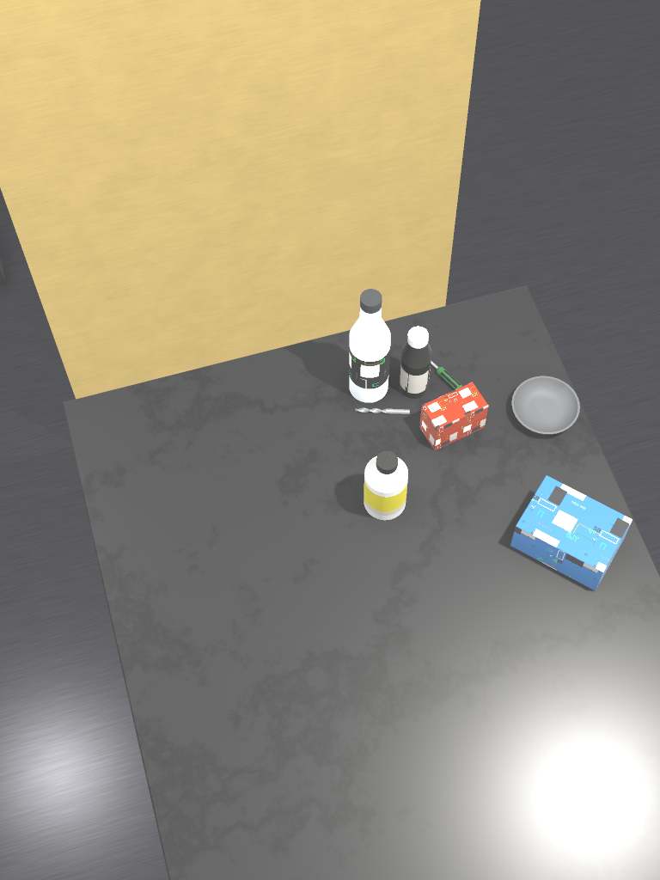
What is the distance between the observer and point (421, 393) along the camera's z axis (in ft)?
6.345

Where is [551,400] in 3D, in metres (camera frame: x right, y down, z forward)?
(0.336, -0.059, 1.933)

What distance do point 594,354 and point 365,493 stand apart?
1.211 meters

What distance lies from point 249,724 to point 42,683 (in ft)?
3.045

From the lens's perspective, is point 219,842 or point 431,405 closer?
point 219,842

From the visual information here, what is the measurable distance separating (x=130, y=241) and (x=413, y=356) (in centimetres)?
61.1

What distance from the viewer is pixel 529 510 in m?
1.774

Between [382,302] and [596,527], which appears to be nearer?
[596,527]

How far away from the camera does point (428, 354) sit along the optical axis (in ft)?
6.089

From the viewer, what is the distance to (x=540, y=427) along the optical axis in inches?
75.18

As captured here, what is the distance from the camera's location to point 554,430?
1.902 metres

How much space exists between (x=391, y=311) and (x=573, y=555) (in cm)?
97.7

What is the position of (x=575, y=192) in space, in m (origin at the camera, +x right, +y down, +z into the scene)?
(0.596, -0.602, 3.092)

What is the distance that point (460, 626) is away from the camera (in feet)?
5.779

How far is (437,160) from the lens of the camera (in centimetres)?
223.3

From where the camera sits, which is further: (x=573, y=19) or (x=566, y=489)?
(x=573, y=19)

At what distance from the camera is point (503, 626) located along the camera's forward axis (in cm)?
176.0
